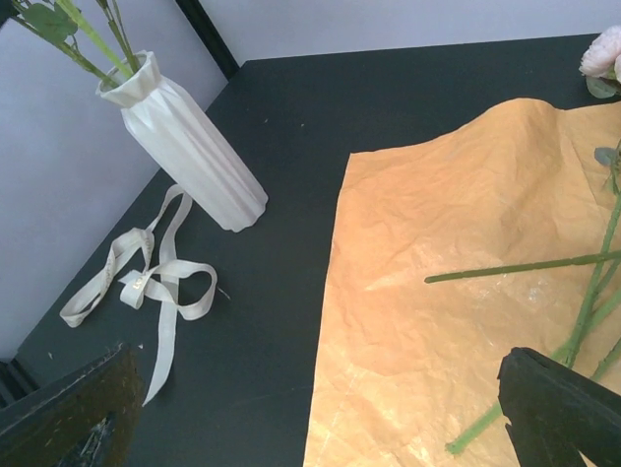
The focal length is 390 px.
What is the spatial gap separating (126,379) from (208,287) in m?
0.431

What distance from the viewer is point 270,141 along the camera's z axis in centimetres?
63.6

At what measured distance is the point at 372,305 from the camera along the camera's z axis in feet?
1.298

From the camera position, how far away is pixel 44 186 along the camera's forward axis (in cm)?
64.3

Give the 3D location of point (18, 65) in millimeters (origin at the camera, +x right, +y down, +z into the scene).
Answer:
(-448, -257, 582)

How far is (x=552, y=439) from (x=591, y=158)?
407 millimetres

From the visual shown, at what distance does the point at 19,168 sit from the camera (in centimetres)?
61.0

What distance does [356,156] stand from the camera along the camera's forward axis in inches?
20.73

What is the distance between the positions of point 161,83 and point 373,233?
10.93 inches

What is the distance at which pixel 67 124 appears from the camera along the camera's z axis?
2.134ft

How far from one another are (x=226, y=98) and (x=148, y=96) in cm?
42.1

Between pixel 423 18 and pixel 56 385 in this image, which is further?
pixel 423 18

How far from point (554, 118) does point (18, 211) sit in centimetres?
77.8

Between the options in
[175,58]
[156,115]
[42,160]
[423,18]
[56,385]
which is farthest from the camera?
[175,58]

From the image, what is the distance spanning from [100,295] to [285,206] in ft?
1.057

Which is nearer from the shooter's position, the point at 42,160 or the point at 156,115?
the point at 156,115

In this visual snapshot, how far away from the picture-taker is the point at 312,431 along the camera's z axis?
0.351m

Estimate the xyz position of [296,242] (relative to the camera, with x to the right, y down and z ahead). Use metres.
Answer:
(-0.017, 0.012, 0.487)

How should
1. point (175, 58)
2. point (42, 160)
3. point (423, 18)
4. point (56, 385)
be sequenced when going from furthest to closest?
point (175, 58) → point (42, 160) → point (423, 18) → point (56, 385)

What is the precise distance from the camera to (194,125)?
0.427 meters

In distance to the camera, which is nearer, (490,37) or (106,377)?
(106,377)

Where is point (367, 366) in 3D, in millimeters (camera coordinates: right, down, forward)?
(54, 126, 362)

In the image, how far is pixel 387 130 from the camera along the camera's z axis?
1.758 feet
